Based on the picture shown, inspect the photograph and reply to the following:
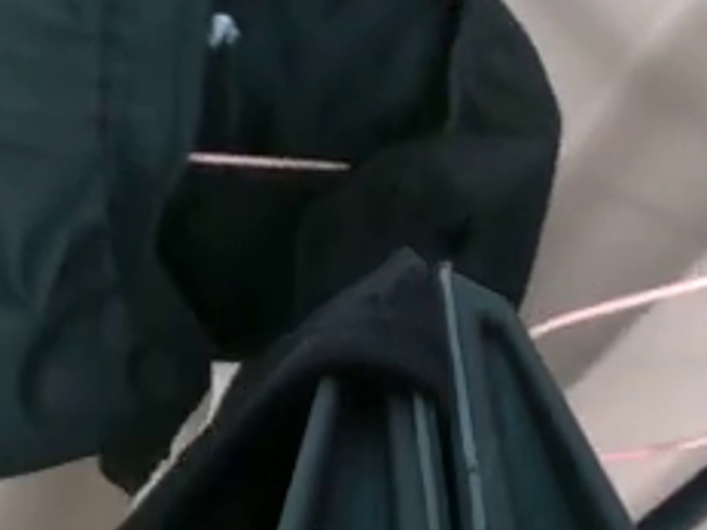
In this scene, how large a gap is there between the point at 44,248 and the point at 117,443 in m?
0.155

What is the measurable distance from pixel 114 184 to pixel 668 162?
37.6 cm

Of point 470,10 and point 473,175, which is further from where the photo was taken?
point 473,175

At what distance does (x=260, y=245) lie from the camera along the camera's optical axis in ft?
1.742

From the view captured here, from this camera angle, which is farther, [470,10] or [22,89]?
[470,10]

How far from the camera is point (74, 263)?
45.8 cm

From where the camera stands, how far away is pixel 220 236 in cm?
52.2

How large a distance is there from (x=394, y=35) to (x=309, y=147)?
0.073m

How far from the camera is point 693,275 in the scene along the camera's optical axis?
2.136 ft

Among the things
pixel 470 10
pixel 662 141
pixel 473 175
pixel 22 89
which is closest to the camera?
pixel 22 89

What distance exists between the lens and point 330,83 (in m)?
0.506

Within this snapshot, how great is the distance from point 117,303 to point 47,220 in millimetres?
54

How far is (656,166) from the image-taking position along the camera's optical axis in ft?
2.150

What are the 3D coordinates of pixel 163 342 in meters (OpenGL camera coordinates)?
(-0.092, -0.038, -0.485)

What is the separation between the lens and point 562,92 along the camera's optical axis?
66.2 centimetres

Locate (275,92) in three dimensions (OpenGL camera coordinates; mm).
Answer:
(-38, 85, -506)

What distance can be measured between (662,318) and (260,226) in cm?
30.3

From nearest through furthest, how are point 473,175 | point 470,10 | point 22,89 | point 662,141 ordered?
point 22,89, point 470,10, point 473,175, point 662,141

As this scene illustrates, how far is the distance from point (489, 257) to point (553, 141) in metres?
0.080

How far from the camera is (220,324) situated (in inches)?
20.88

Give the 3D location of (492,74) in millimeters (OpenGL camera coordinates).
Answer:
(72, 97, -521)

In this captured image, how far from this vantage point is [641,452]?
71.4cm

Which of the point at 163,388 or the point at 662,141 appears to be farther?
the point at 662,141
